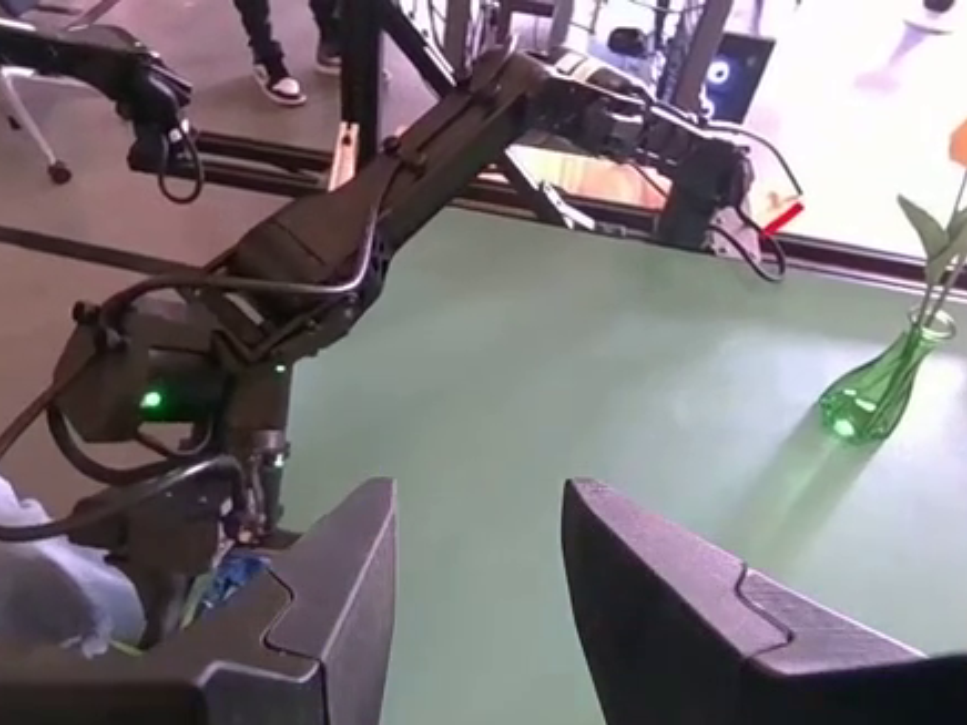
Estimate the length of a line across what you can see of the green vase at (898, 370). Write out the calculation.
Real span: about 13.8 cm
Opposite edges: (833, 436), (949, 320)
Span in pixels = sqrt((949 - 833)^2 + (436 - 320)^2) = 164 px
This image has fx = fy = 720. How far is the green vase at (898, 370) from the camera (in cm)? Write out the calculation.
Depth = focal length * real span / span in pixels = 720 * 13.8 / 164 = 60.6 cm
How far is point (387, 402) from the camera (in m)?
0.65
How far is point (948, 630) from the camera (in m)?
0.54
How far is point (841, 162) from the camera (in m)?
2.58
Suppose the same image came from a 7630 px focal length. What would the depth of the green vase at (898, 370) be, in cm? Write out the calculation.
Depth = focal length * real span / span in pixels = 7630 * 13.8 / 164 = 642.0 cm
